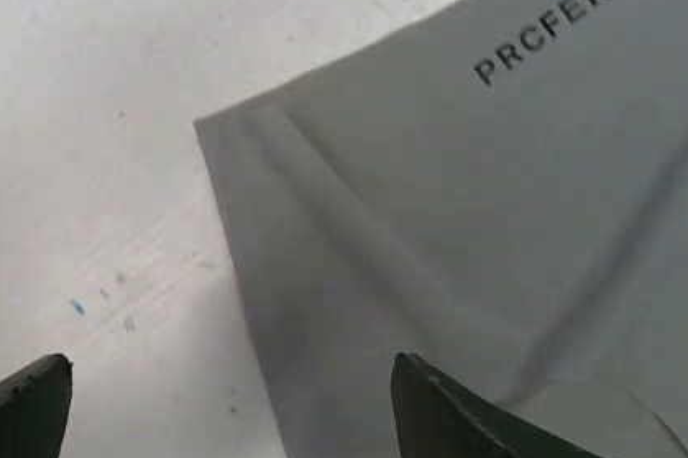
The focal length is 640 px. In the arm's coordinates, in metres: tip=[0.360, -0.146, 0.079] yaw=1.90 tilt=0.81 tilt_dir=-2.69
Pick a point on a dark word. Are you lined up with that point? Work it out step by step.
Dark word: pixel (573, 7)
Where the gripper would land if it went straight down: (267, 324)
Offset right in the picture ≈ 0.096 m
Offset up in the picture ≈ 0.101 m
Picture right, in the arm's axes = (cos(yaw), sin(yaw)) = (cos(1.90), sin(1.90)) = (-0.323, 0.946)
Picture up, in the arm's axes = (-sin(yaw), cos(yaw)) = (-0.946, -0.323)
Move = offset right · picture right + offset up · picture up = 0.096 · (-0.323, 0.946) + 0.101 · (-0.946, -0.323) = (-0.127, 0.058) m
New position = tip + move = (0.360, -0.146) + (-0.127, 0.058) = (0.233, -0.088) m
Distance to move = √((-0.127)² + 0.058²) = 0.140 m
Lined up (within 0.02 m)? 0.140 ≥ 0.02, so no
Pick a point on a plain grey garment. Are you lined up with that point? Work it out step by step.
Plain grey garment: pixel (526, 192)
Where the gripper would land if it went straight down: (267, 324)
Offset right in the picture ≈ 0.083 m
Offset up in the picture ≈ 0.044 m
Picture right, in the arm's axes = (cos(yaw), sin(yaw)) = (cos(1.90), sin(1.90)) = (-0.323, 0.946)
Picture up, in the arm's axes = (-sin(yaw), cos(yaw)) = (-0.946, -0.323)
Move = offset right · picture right + offset up · picture up = 0.083 · (-0.323, 0.946) + 0.044 · (-0.946, -0.323) = (-0.068, 0.064) m
New position = tip + move = (0.360, -0.146) + (-0.068, 0.064) = (0.292, -0.082) m
Distance to move = √((-0.068)² + 0.064²) = 0.093 m
Lined up (within 0.02 m)? 0.093 ≥ 0.02, so no
